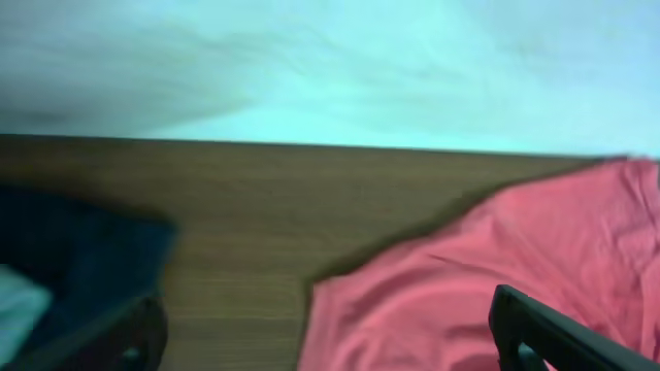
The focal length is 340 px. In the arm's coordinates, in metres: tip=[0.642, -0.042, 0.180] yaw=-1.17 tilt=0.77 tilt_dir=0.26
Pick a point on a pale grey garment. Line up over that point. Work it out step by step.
Pale grey garment: at (24, 295)
Spot straight below the gripper: (299, 296)
Error right in the picture ~ -0.171 m
Error up in the picture ~ 0.001 m
Picture right, in the arm's axes = (cos(yaw), sin(yaw)) = (cos(-1.17), sin(-1.17)) = (0.390, -0.921)
Picture up, in the arm's axes = (-sin(yaw), cos(yaw)) = (0.921, 0.390)
Move = error right * picture right + error up * picture up = -0.171 * (0.390, -0.921) + 0.001 * (0.921, 0.390) = (-0.066, 0.158) m
Goal = tip + move = (0.642, -0.042) + (-0.066, 0.158) = (0.576, 0.116) m
Distance to move = sqrt((-0.066)**2 + 0.158**2) = 0.171 m
Lined up already (within 0.02 m)? 0.171 >= 0.02, so no
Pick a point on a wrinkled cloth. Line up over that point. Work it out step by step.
Wrinkled cloth: at (558, 238)
Spot straight below the gripper: (299, 296)
Error right in the picture ~ 0.244 m
Error up in the picture ~ 0.054 m
Picture right, in the arm's axes = (cos(yaw), sin(yaw)) = (cos(-1.17), sin(-1.17)) = (0.390, -0.921)
Picture up, in the arm's axes = (-sin(yaw), cos(yaw)) = (0.921, 0.390)
Move = error right * picture right + error up * picture up = 0.244 * (0.390, -0.921) + 0.054 * (0.921, 0.390) = (0.145, -0.204) m
Goal = tip + move = (0.642, -0.042) + (0.145, -0.204) = (0.787, -0.246) m
Distance to move = sqrt(0.145**2 + (-0.204)**2) = 0.250 m
Lined up already (within 0.02 m)? 0.250 >= 0.02, so no
